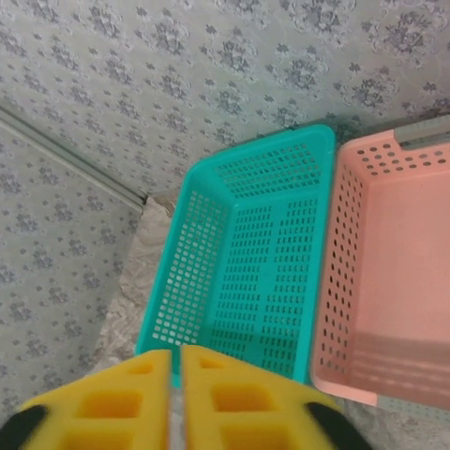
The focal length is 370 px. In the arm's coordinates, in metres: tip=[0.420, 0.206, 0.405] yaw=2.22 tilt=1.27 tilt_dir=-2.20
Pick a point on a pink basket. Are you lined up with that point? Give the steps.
Pink basket: at (392, 337)
Spot straight below the gripper: right of the picture
Gap right in the picture ≈ -0.025 m
Gap up in the picture ≈ 0.132 m
Picture right, in the arm's axes = (cos(yaw), sin(yaw)) = (cos(2.22), sin(2.22)) = (-0.605, 0.797)
Picture up, in the arm's axes = (-sin(yaw), cos(yaw)) = (-0.797, -0.605)
Move = gap right * picture right + gap up * picture up = -0.025 * (-0.605, 0.797) + 0.132 * (-0.797, -0.605) = (-0.090, -0.100) m
Goal = tip + move = (0.420, 0.206) + (-0.090, -0.100) = (0.330, 0.106) m
Length of the move = sqrt((-0.090)^2 + (-0.100)^2) = 0.135 m
Lined up (within 0.02 m)? 0.135 >= 0.02, so no
